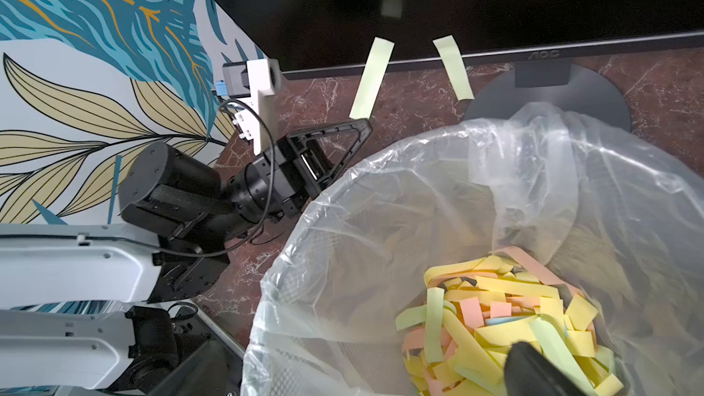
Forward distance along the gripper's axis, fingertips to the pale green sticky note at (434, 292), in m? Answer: Approximately 0.179 m.
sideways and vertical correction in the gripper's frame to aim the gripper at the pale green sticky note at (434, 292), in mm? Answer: Right: 71 mm, down: 155 mm.
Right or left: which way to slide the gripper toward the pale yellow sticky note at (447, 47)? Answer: Right.
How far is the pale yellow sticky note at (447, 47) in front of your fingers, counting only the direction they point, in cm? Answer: Approximately 25.6 cm.
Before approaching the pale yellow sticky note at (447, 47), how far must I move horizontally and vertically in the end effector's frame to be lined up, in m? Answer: Right: 0.076 m, up: 0.059 m.
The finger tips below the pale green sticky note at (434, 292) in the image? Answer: Yes.
